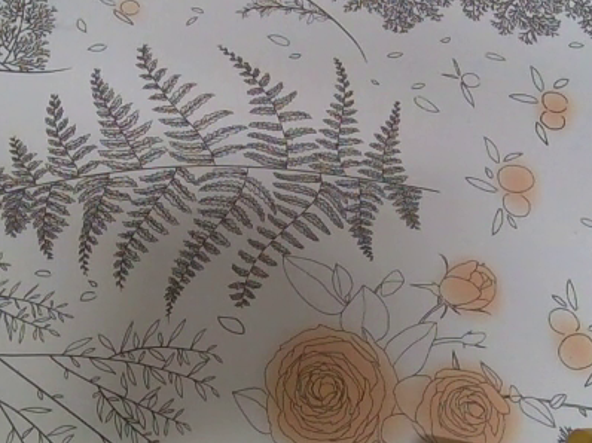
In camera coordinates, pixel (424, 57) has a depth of 22.4 centimeters.
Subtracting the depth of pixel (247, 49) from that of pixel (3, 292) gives -4.1 centimeters.
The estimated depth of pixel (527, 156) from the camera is 21.1 centimeters.
